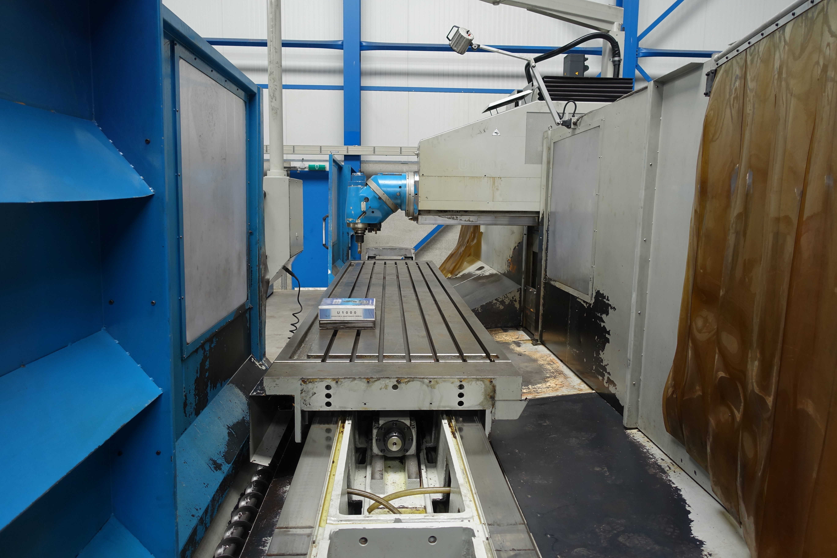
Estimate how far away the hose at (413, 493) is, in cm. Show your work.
Opposite edges: (368, 508), (451, 487)
Actual size ≈ 29.6 cm
Apparent size = sqrt((451 - 368)^2 + (508 - 487)^2) = 86 px
Focal length ≈ 560 px
Distance from the camera = focal length * actual size / apparent size = 560 * 29.6 / 86 = 192.7 cm
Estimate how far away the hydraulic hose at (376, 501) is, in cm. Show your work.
Opposite edges: (347, 489), (401, 513)
Actual size ≈ 20.4 cm
Apparent size = sqrt((401 - 347)^2 + (513 - 489)^2) = 59 px
Distance from the camera = focal length * actual size / apparent size = 560 * 20.4 / 59 = 193.6 cm
